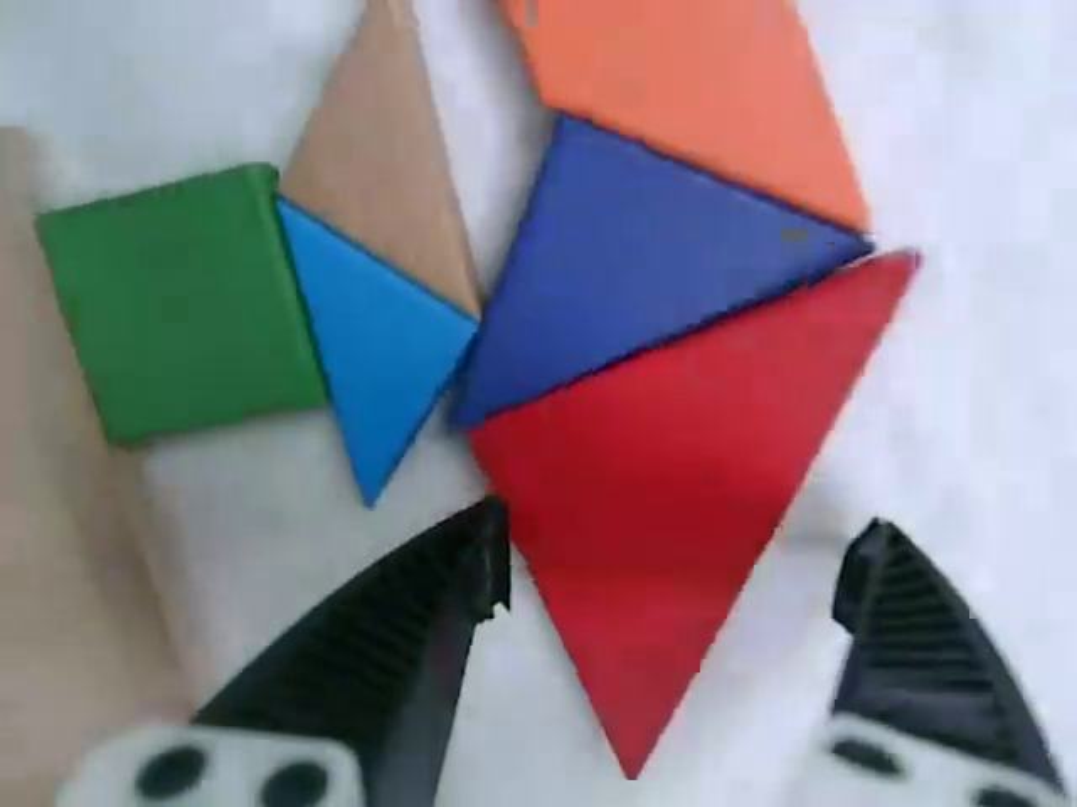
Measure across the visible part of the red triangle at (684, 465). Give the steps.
Real size ≈ 4.0 cm
Opposite edges: (554, 393), (779, 518)
Size in pixels = √((779 - 554)² + (518 - 393)²) = 257 px
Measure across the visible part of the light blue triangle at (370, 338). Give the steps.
Real size ≈ 2.5 cm
Opposite edges: (319, 352), (463, 313)
Size in pixels = √((463 - 319)² + (352 - 313)²) = 149 px
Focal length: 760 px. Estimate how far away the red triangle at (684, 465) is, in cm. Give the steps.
Depth = focal length × real size / size in pixels = 760 × 4.0 / 257 = 11.8 cm
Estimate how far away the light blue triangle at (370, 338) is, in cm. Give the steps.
Depth = focal length × real size / size in pixels = 760 × 2.5 / 149 = 12.8 cm
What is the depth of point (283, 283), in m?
0.12
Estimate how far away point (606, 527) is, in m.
0.13
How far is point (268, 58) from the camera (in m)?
0.12
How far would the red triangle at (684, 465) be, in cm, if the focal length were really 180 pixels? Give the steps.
Depth = focal length × real size / size in pixels = 180 × 4.0 / 257 = 2.8 cm
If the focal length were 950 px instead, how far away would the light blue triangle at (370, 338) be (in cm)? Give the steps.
Depth = focal length × real size / size in pixels = 950 × 2.5 / 149 = 15.9 cm
